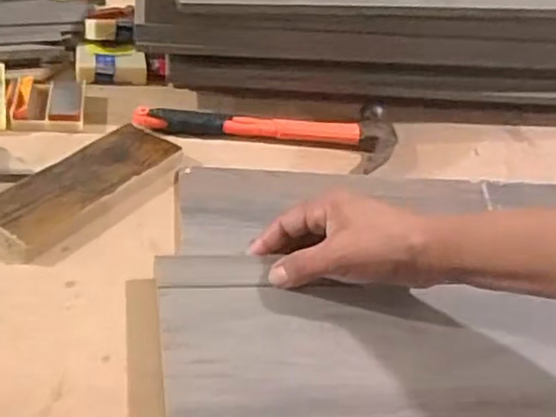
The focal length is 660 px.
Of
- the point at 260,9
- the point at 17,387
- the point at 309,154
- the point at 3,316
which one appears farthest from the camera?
the point at 309,154

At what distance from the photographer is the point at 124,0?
2.803 feet

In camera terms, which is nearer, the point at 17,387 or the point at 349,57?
the point at 17,387

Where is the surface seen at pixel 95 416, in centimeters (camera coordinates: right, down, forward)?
(-10.6, 12.1, 37.3)

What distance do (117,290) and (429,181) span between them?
1.018ft

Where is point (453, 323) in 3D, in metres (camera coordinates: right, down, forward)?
(0.114, 0.076, 0.452)

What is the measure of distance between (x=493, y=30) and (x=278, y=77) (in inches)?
8.25

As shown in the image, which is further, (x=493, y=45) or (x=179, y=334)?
(x=493, y=45)

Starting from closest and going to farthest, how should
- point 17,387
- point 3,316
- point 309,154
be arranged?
1. point 17,387
2. point 3,316
3. point 309,154

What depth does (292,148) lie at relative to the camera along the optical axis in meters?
0.64

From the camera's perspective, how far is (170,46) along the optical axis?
2.008 feet

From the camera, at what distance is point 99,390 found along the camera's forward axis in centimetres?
38.8

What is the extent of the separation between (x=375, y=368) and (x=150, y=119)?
1.058 ft

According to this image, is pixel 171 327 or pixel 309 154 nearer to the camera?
pixel 171 327

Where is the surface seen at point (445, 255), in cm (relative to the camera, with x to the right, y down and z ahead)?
(10.0, 2.8, 41.5)

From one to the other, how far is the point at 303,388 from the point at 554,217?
171 mm

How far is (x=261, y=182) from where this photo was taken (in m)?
0.58

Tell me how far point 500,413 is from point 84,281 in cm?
27.8

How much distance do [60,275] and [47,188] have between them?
8.5 cm

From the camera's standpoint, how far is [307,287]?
45.2cm

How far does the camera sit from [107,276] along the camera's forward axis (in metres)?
0.46

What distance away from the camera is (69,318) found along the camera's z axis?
42.7cm

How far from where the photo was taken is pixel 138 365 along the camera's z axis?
1.335 ft
